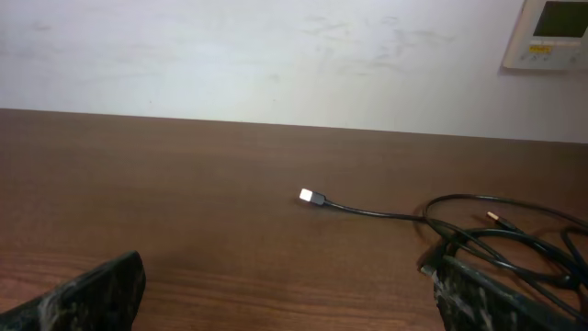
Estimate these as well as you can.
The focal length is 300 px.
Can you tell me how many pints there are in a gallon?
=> 8 pints
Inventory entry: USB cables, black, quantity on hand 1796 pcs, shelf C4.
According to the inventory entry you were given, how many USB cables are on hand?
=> 1796 pcs
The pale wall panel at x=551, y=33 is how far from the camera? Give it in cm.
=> about 49.6 centimetres
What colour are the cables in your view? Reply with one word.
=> Black
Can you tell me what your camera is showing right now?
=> Tangled black cables lie on the right of a brown wood-grain surface in front of a pale wall, with part of a white device with a dark screen at the top right and dark gripper fingers at the bottom edge.
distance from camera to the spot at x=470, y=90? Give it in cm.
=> about 56.4 centimetres
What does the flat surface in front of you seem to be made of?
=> It seems to be made of wood or a wood-look laminate.
